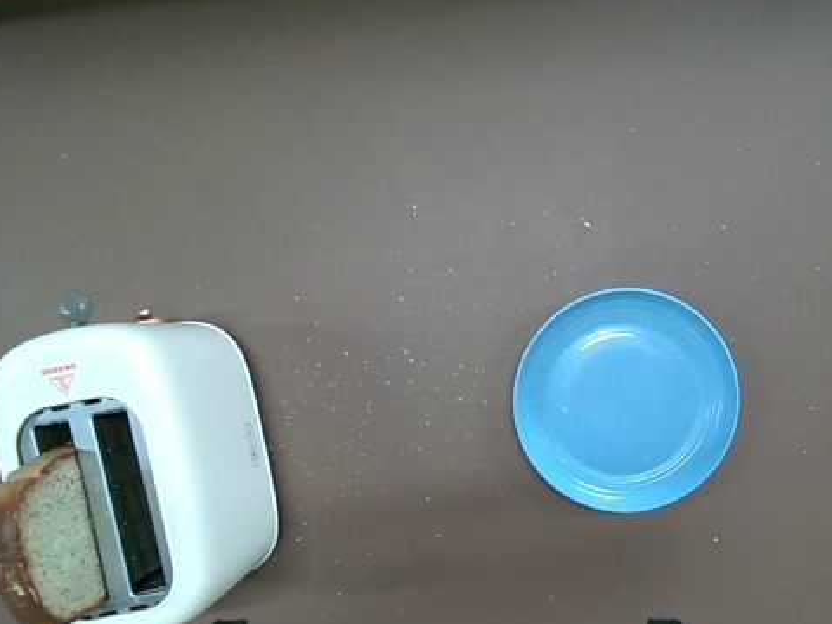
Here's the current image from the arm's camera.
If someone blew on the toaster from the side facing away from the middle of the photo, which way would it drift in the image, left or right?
right
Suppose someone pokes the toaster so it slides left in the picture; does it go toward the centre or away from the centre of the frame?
away from the centre
